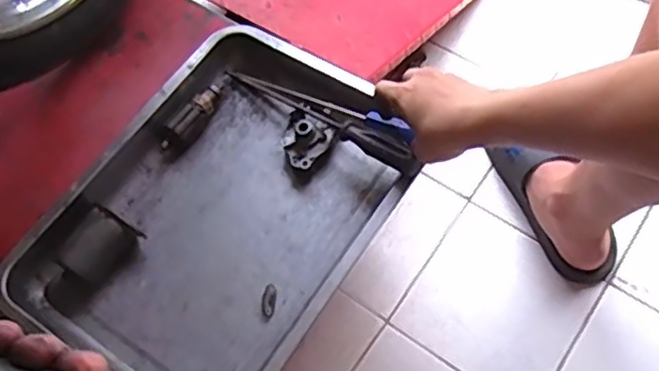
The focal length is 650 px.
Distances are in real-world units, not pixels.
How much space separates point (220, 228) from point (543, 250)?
0.417 metres

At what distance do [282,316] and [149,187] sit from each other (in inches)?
8.24

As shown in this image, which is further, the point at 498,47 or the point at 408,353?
the point at 498,47

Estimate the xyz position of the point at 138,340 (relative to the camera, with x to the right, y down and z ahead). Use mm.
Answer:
(-182, 148, 622)

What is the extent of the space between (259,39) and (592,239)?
1.453 ft

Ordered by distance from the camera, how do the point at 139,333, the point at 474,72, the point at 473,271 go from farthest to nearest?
the point at 474,72 > the point at 473,271 > the point at 139,333

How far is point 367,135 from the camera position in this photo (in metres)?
0.640

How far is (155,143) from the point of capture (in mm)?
714

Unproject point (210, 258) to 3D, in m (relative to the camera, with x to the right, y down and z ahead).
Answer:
(-0.121, 0.074, 0.661)

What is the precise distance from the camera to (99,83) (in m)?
0.765

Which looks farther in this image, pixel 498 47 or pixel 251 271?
pixel 498 47

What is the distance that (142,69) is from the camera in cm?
76.9

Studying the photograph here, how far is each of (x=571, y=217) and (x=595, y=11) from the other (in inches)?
17.07

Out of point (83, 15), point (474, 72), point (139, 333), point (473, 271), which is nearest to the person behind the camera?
point (139, 333)

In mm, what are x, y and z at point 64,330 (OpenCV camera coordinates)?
(-257, 141, 633)

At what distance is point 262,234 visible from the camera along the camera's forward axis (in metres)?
0.673

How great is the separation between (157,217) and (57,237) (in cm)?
10.2

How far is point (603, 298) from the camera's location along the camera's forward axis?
0.803 m

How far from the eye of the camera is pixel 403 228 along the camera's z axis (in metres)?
0.860

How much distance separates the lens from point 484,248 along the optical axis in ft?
2.758

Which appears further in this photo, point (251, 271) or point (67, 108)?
point (67, 108)

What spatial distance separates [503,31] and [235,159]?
511mm

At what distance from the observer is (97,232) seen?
66.5cm
